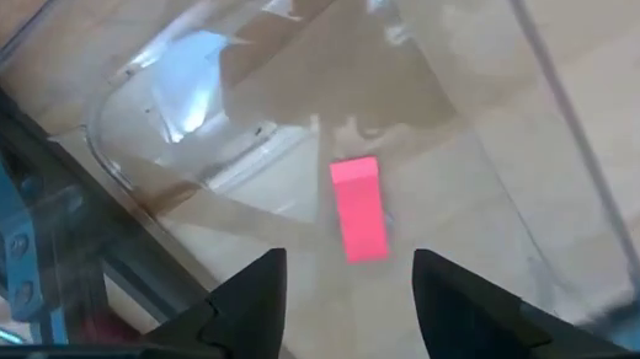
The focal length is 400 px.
So how far away from us is the pink eraser at pixel (355,172) in this picture in centimetres? A rough figure will do. Spell it out.

Nineteen centimetres

Looking at the picture, what's the actual width of the pink eraser at pixel (355,172) in centimetres? A rough figure will do. Spell it out.

Two centimetres

